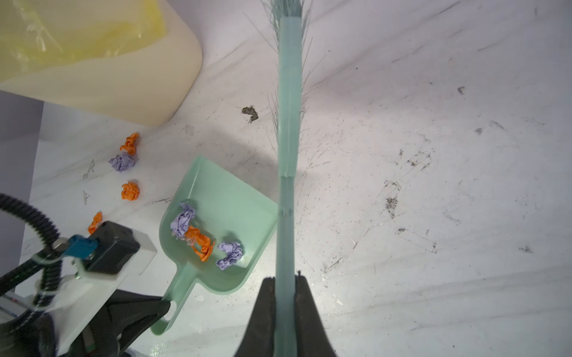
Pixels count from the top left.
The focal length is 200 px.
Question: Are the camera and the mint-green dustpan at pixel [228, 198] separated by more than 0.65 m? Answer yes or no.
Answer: No

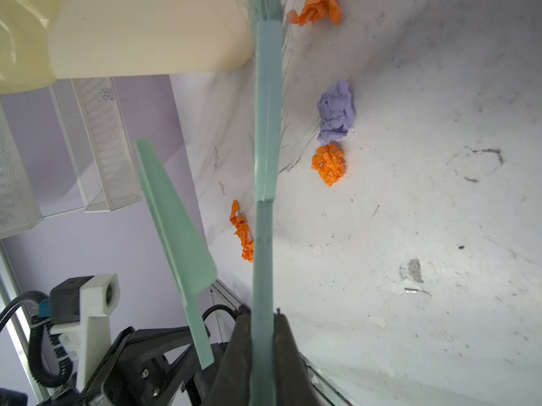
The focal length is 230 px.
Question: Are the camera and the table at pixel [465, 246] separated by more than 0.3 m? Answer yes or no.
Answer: No

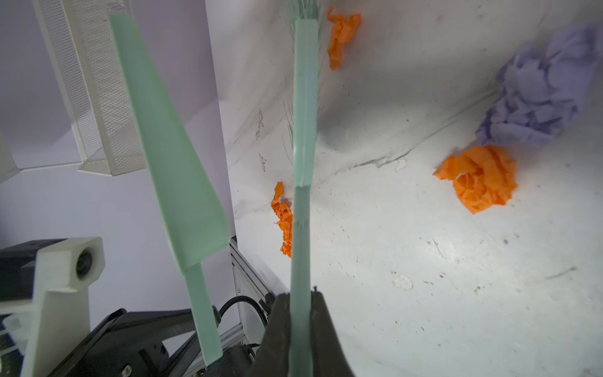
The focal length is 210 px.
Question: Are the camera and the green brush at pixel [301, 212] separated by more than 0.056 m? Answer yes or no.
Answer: Yes

